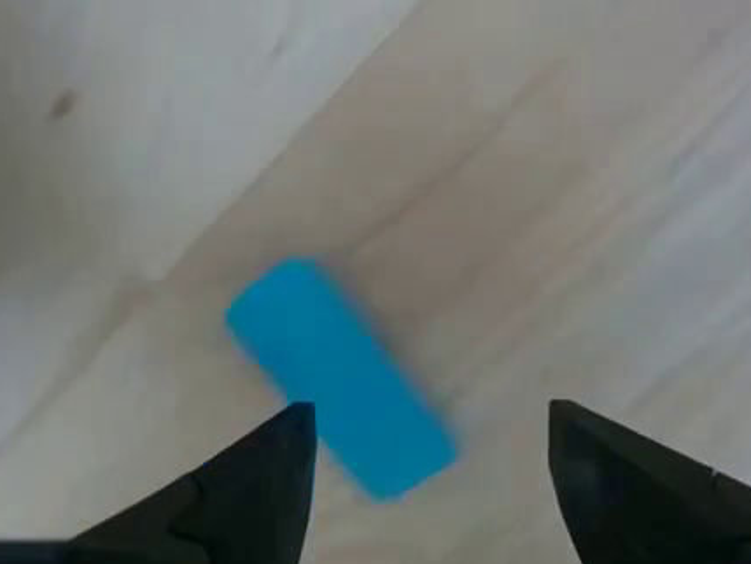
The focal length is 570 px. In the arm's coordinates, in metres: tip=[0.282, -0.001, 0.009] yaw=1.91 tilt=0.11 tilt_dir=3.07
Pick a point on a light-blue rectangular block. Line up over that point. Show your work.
Light-blue rectangular block: pixel (335, 379)
Spot straight below the gripper: (425, 412)
Offset right in the picture: about -0.018 m
Offset up in the picture: about 0.007 m
Picture right, in the arm's axes = (cos(yaw), sin(yaw)) = (cos(1.91), sin(1.91)) = (-0.333, 0.943)
Picture up, in the arm's axes = (-sin(yaw), cos(yaw)) = (-0.943, -0.333)
Move = offset right * picture right + offset up * picture up = -0.018 * (-0.333, 0.943) + 0.007 * (-0.943, -0.333) = (-0.001, -0.019) m
Target = tip + move = (0.282, -0.001) + (-0.001, -0.019) = (0.281, -0.020) m
Distance to move = sqrt((-0.001)^2 + (-0.019)^2) = 0.019 m
Lined up before the move (within 0.02 m)? 0.019 < 0.02, so yes
